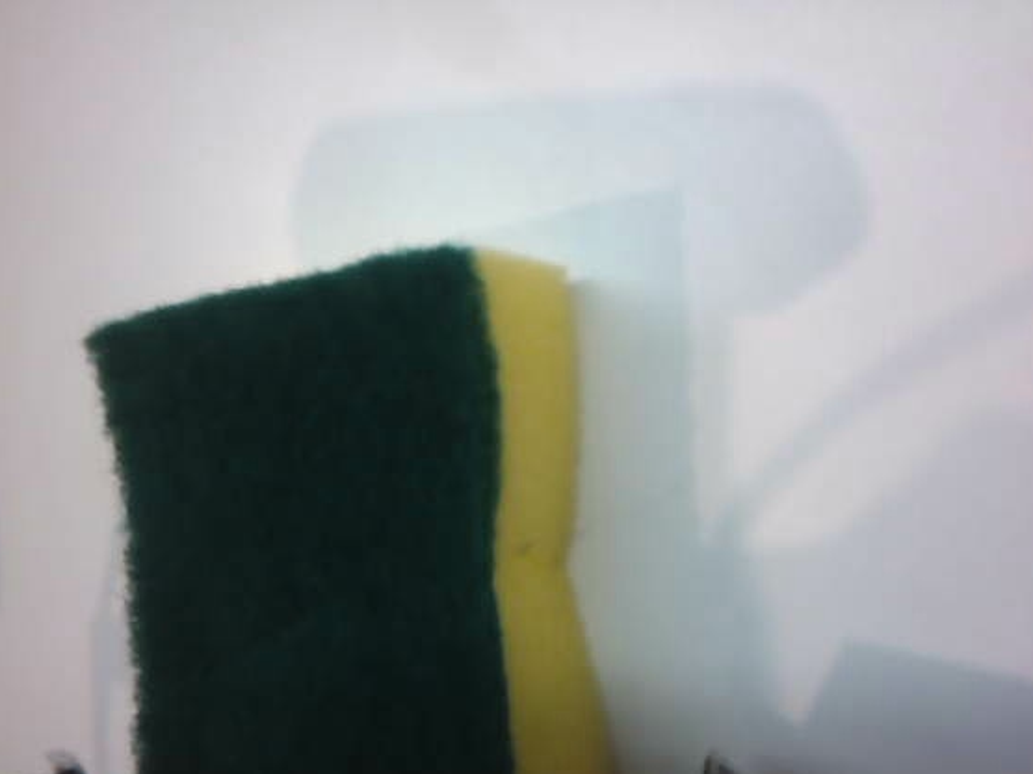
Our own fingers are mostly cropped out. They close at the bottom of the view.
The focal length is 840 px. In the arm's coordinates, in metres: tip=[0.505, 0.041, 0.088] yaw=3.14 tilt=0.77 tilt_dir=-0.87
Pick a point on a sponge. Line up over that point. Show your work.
Sponge: pixel (368, 711)
Going straight down, the gripper lands at: (469, 733)
Offset right in the image ≈ -0.016 m
Offset up in the image ≈ 0.001 m
Image right, in the arm's axes = (cos(yaw), sin(yaw)) = (cos(3.14), sin(3.14)) = (-1.000, 0.002)
Image up, in the arm's axes = (-sin(yaw), cos(yaw)) = (-0.002, -1.000)
Move = offset right · image right + offset up · image up = -0.016 · (-1.000, 0.002) + 0.001 · (-0.002, -1.000) = (0.016, -0.001) m
Target = tip + move = (0.505, 0.041) + (0.016, -0.001) = (0.521, 0.040) m
Length of the move = √(0.016² + (-0.001)²) = 0.016 m
Lined up before the move (within 0.02 m)? 0.016 < 0.02, so yes
